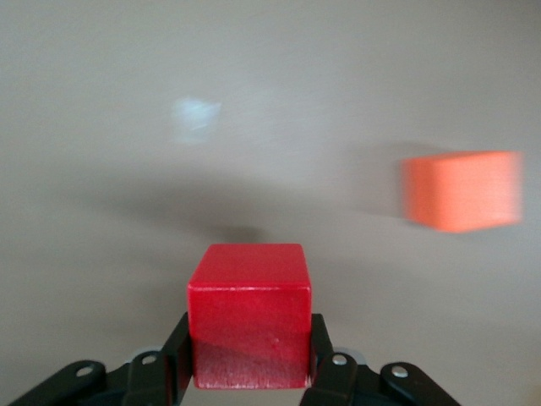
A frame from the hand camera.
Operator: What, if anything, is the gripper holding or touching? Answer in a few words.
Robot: A red cube
Operator: Which one is less deep in the scene, the spot at (385, 368) or the spot at (62, 327)? Tell me briefly.
Robot: The spot at (385, 368) is nearer the lens.
Operator: Distance from camera to the red cube seen at (249, 325): does it exceed 0.065 m? Reply YES or NO.
Robot: YES.
Operator: Can you measure the spot at (423, 203) to the red cube seen at (249, 325)? Round it. Tell me briefly.
Robot: roughly 0.15 m
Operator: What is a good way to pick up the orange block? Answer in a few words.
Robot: Grip two opposite flat sides
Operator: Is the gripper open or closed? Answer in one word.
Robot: Closed
